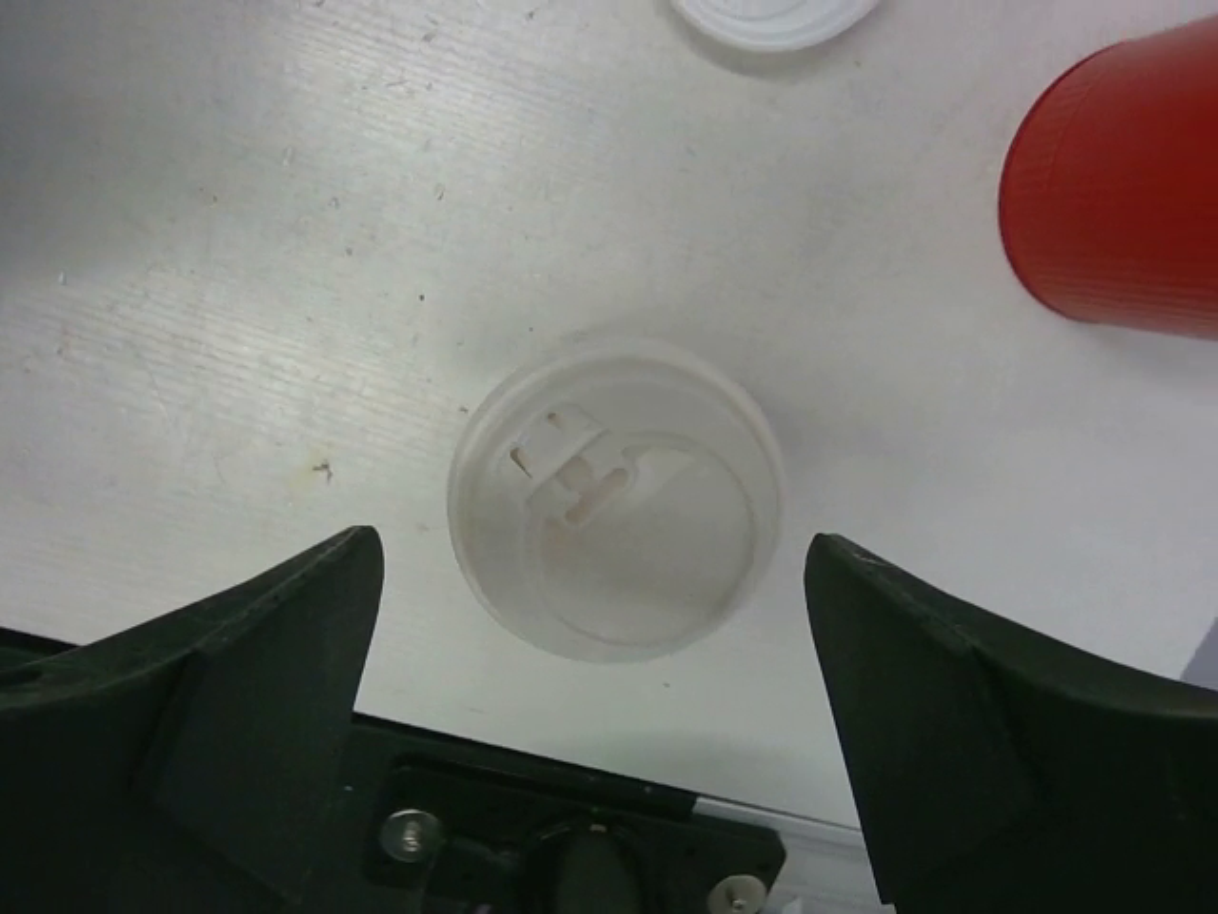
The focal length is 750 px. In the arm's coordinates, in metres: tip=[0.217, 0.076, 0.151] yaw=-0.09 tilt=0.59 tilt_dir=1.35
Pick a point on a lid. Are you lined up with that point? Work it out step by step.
Lid: at (613, 499)
Going straight down, the gripper lands at: (579, 491)
Offset right in the image ≈ 0.008 m
Offset up in the image ≈ -0.002 m
Image right, in the arm's axes = (cos(yaw), sin(yaw)) = (cos(-0.09), sin(-0.09)) = (0.996, -0.090)
Image up, in the arm's axes = (-sin(yaw), cos(yaw)) = (0.090, 0.996)
Move = offset right × image right + offset up × image up = 0.008 × (0.996, -0.090) + (-0.002) × (0.090, 0.996) = (0.008, -0.003) m
New position = tip + move = (0.217, 0.076) + (0.008, -0.003) = (0.225, 0.073) m
Length of the move = √(0.008² + (-0.003)²) = 0.009 m
Lined up (within 0.02 m)? 0.009 < 0.02, so yes
